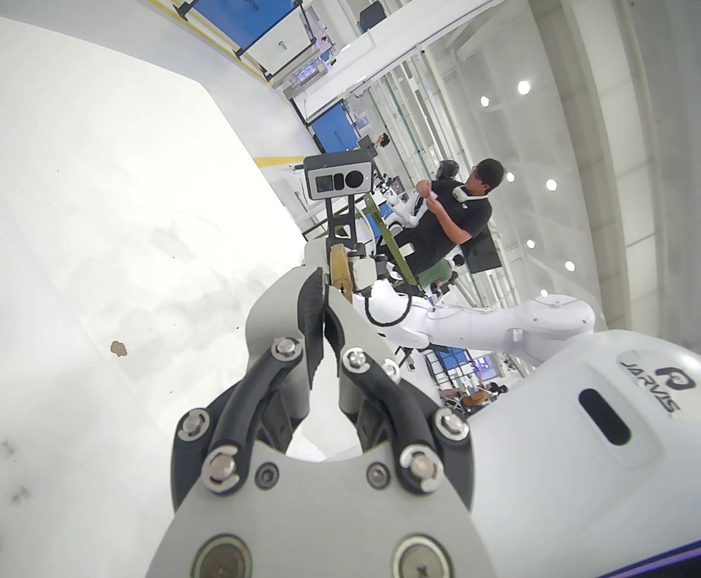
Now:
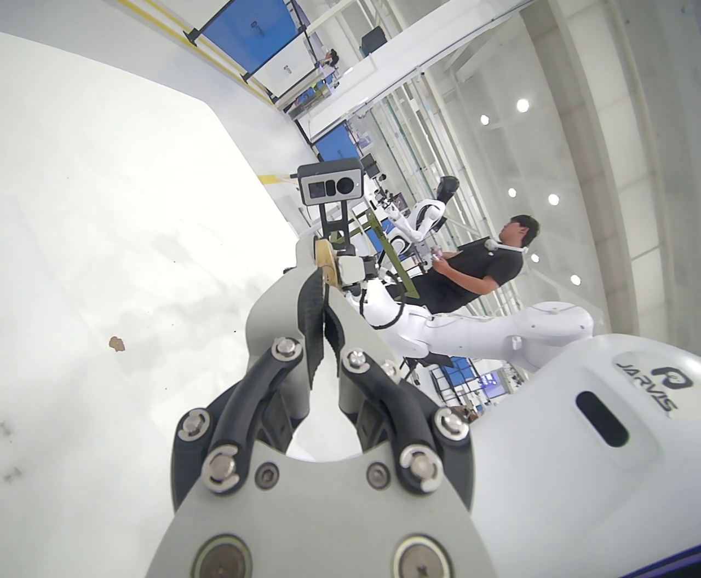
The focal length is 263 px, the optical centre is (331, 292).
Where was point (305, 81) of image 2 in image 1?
[301, 57]
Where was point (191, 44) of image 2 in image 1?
[182, 19]
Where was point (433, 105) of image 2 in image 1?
[433, 85]
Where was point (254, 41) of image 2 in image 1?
[247, 15]
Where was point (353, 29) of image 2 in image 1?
[350, 3]
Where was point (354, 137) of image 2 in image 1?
[351, 117]
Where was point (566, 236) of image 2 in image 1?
[562, 223]
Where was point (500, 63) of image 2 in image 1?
[503, 42]
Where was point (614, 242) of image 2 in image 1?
[610, 229]
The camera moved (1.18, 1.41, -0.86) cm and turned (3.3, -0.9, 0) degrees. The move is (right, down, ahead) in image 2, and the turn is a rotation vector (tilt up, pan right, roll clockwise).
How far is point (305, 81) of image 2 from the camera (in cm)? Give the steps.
In image 1: (301, 57)
Lens distortion: too large to triangulate
Estimated depth ≈ 449.4 cm
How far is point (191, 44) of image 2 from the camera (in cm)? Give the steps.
In image 1: (182, 19)
Lens distortion: too large to triangulate
Estimated depth ≈ 242.0 cm
